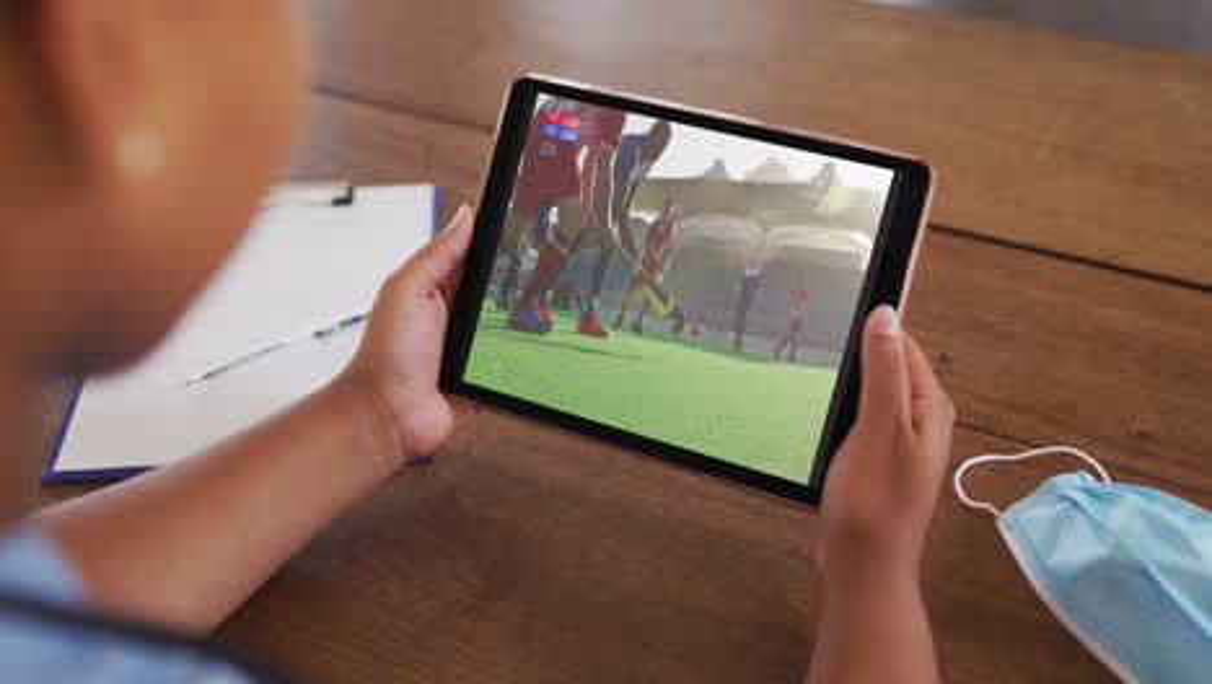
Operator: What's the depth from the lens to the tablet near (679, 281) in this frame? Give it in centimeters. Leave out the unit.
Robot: 95
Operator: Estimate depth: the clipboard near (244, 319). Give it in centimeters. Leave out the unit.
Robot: 106
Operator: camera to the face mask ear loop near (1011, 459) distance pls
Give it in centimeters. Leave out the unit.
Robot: 95
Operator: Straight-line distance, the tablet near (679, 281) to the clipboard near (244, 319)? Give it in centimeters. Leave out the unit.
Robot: 29
